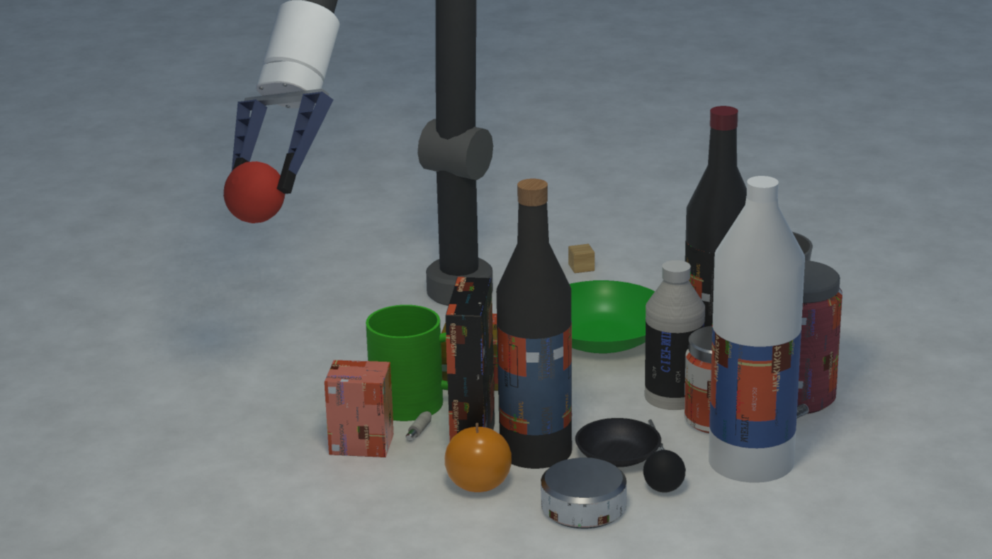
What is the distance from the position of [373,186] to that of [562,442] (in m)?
0.79

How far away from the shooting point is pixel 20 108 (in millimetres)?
3018

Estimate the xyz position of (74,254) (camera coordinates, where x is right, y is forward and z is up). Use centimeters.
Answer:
(-54.4, 252.0, 3.2)

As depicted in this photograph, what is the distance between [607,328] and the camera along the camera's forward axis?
228.8 cm

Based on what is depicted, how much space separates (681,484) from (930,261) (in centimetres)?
65.1

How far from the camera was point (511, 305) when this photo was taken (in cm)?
194.0

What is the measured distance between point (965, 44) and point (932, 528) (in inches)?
58.92

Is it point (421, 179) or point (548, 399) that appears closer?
point (548, 399)

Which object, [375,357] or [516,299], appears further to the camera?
[375,357]

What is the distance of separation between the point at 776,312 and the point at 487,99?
1.19 meters

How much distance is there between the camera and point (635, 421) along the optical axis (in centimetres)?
205.6

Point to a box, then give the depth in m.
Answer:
(359, 408), 2.015 m

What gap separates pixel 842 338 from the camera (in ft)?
7.43

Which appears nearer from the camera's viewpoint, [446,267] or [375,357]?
[375,357]

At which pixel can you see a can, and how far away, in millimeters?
(583,493), 1900 millimeters

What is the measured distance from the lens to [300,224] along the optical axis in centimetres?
259.2

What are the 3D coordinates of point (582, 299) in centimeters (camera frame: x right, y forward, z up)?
(10.2, 232.4, -2.3)

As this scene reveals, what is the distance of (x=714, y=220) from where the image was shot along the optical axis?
2.11 metres

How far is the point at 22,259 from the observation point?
8.231 ft
